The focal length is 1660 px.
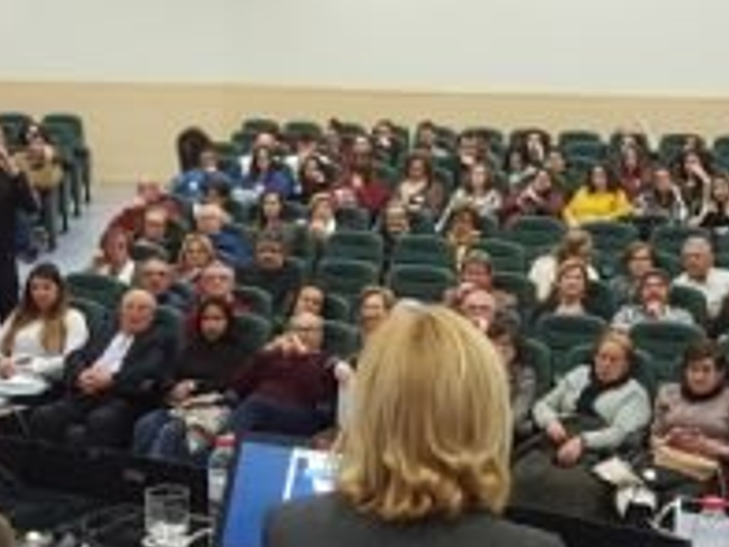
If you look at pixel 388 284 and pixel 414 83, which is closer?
pixel 388 284

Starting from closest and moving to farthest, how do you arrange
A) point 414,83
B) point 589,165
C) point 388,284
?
1. point 388,284
2. point 589,165
3. point 414,83

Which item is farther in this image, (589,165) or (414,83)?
(414,83)

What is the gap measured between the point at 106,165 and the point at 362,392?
16266 mm

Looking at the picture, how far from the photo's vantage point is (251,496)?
10.9ft

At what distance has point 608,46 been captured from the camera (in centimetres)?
1645

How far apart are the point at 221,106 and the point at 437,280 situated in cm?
963

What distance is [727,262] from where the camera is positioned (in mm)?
9674

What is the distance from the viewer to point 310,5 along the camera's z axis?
17736mm

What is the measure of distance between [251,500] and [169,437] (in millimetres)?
3483

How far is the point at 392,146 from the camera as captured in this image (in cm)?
1471

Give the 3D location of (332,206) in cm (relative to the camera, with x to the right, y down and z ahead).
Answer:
(-21, -45, 1117)

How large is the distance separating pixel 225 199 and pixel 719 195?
3.45 meters

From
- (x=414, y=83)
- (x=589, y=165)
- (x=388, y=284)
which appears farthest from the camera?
(x=414, y=83)

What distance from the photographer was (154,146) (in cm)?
1807

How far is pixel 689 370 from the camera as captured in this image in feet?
20.7

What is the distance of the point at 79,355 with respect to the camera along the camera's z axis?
7498 millimetres

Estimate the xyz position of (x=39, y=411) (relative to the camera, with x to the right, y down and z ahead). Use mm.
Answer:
(-1408, 598, 7237)

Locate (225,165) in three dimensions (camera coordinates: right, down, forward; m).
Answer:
(-1.16, -0.90, 13.95)

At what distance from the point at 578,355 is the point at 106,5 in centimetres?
1183

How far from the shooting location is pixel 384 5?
686 inches

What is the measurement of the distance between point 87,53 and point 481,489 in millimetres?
16487
